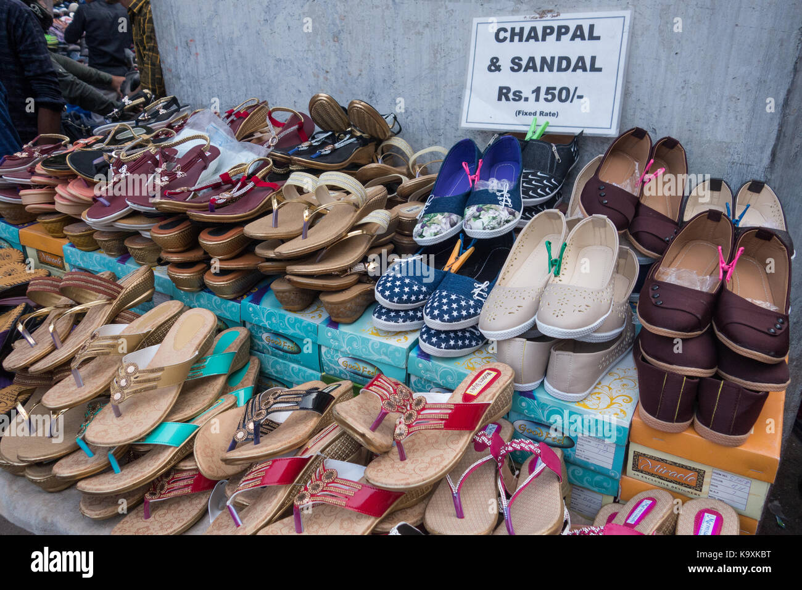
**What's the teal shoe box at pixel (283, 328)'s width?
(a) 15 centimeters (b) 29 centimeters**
a

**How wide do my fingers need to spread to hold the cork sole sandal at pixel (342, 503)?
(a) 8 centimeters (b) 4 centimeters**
a

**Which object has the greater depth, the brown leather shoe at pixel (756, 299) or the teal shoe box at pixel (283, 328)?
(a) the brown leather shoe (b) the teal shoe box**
b

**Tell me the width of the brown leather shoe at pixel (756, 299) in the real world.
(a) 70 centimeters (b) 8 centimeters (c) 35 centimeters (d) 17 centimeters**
b

